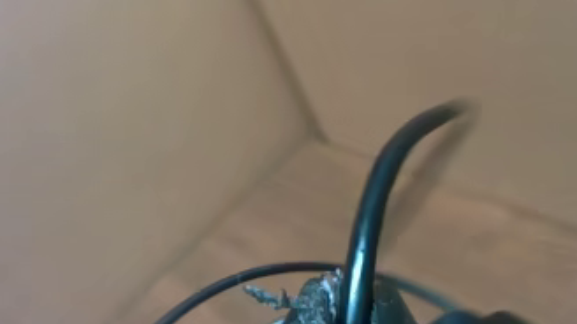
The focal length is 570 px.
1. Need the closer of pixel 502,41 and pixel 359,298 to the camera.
pixel 359,298
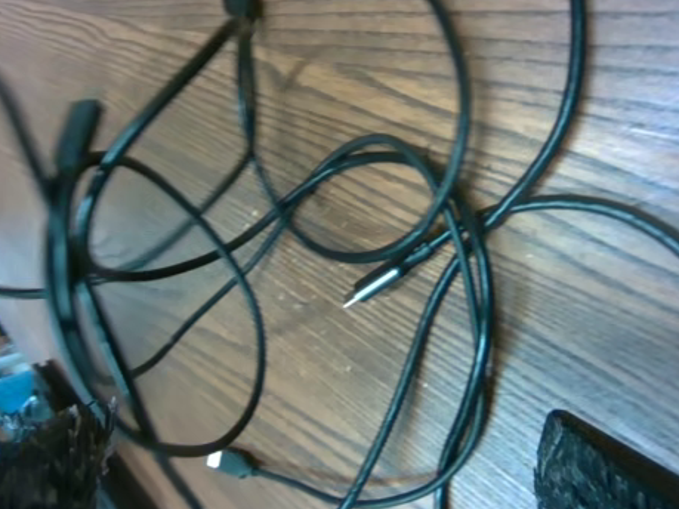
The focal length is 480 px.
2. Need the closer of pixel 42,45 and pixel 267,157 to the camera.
pixel 267,157
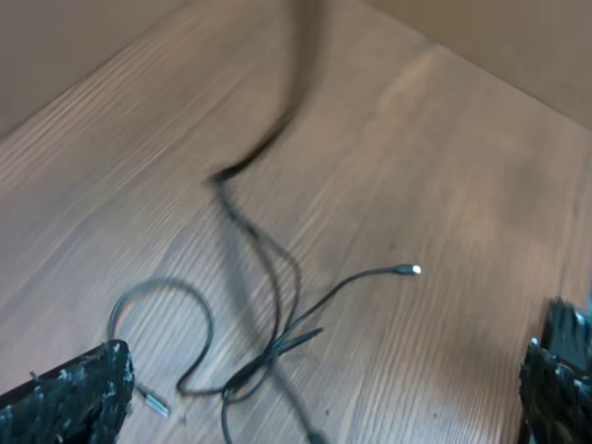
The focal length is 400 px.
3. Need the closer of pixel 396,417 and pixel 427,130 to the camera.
pixel 396,417
